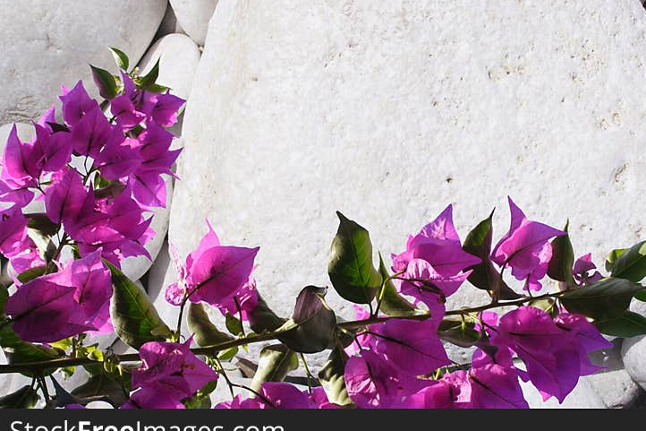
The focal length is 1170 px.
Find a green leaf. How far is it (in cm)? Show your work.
Pixel: (353, 263)
Edges: (337, 211), (361, 303)
Size in pixels = √((361 − 337)² + (303 − 211)²) = 95 px
Actual size ≈ 4.0 cm
Depth = focal length × actual size ÷ size in pixels = 1170 × 4.0 ÷ 95 = 49.3 cm
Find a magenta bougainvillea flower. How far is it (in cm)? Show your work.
Pixel: (549, 348)
Edges: (500, 321), (594, 370)
Size in pixels = √((594 − 500)² + (370 − 321)²) = 106 px
Actual size ≈ 4.5 cm
Depth = focal length × actual size ÷ size in pixels = 1170 × 4.5 ÷ 106 = 49.7 cm
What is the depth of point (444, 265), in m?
0.49
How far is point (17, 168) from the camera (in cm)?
56.7
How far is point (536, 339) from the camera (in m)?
0.49
